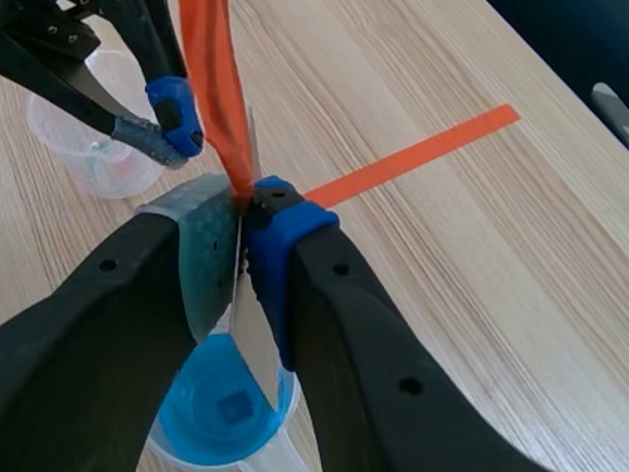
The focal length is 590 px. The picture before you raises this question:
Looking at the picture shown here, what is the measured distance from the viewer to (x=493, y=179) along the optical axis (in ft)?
1.600

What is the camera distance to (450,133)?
503mm

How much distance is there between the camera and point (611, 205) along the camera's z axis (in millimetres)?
483

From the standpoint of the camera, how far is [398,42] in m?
0.545

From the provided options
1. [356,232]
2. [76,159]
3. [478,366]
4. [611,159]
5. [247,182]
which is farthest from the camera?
[611,159]

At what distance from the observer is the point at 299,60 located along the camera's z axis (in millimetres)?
531

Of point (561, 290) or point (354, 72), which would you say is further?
point (354, 72)

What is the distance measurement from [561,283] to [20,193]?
1.411 feet

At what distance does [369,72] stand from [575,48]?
232mm

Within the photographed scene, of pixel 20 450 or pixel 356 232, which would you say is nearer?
pixel 20 450

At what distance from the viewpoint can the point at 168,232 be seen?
3.83 inches

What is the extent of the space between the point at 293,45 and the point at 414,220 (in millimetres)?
205

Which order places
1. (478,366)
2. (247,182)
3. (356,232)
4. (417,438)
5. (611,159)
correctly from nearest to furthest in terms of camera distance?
(417,438) → (247,182) → (478,366) → (356,232) → (611,159)

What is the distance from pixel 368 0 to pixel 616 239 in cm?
31.6

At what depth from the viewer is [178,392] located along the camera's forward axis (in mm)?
384

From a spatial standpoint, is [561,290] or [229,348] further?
[561,290]

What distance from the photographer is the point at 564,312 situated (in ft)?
1.456

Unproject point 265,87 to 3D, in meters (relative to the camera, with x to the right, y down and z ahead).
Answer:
(-0.044, -0.134, 0.516)

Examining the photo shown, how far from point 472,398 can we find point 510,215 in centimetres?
14.9

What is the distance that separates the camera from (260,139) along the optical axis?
1.616ft

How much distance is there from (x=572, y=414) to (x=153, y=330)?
39.3cm

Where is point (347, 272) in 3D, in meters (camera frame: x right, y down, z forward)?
(0.005, 0.006, 0.093)

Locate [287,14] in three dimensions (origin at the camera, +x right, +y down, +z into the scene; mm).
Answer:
(-26, -216, 553)
